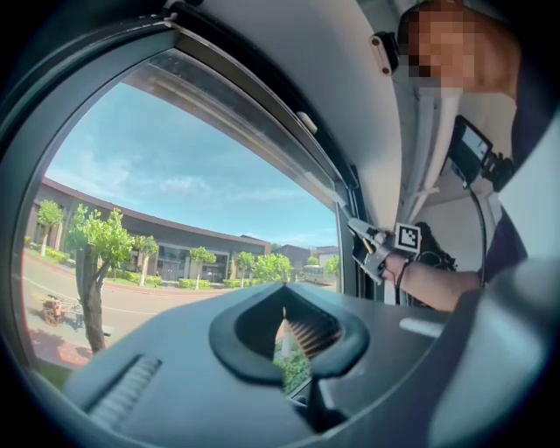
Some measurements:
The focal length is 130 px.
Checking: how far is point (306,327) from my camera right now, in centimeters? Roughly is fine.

8 centimeters

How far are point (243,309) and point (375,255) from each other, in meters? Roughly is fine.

0.31 meters

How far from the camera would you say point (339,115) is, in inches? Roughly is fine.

14 inches

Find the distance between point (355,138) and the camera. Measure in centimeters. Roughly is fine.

42 centimeters

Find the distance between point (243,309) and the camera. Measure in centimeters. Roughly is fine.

6 centimeters

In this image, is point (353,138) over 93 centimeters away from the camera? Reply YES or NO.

NO

